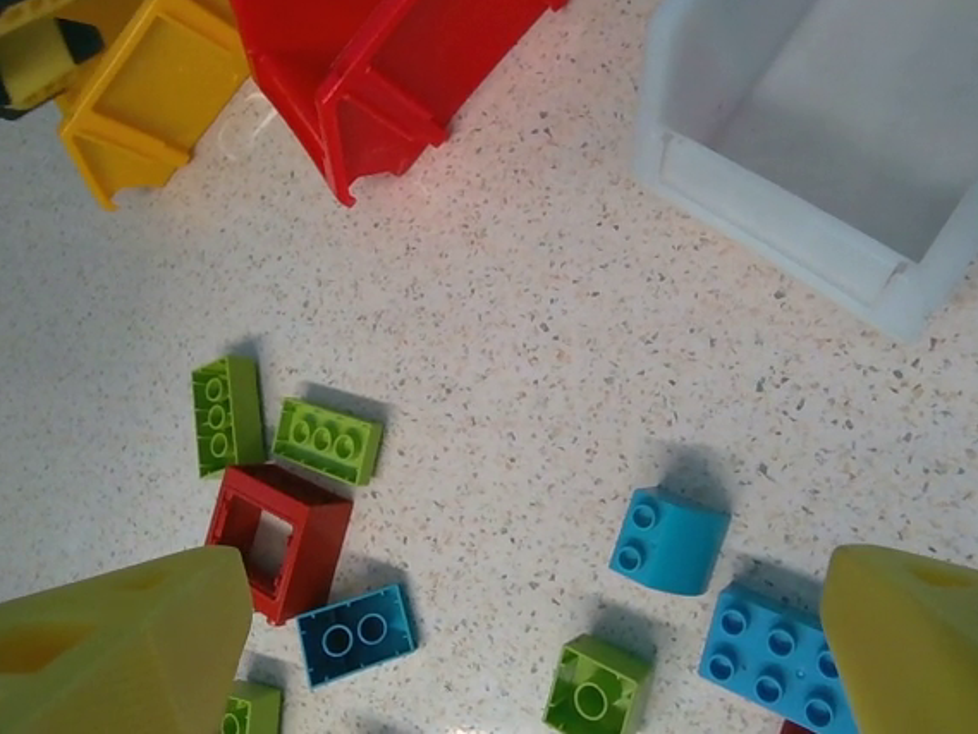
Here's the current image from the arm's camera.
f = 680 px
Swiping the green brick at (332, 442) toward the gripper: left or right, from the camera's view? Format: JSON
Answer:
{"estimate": "right"}
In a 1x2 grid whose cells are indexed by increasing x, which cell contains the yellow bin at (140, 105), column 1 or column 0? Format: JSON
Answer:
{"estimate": "column 0"}
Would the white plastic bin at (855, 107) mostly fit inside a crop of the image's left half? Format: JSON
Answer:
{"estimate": "no"}
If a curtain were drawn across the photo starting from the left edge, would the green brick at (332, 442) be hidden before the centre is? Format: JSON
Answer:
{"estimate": "yes"}
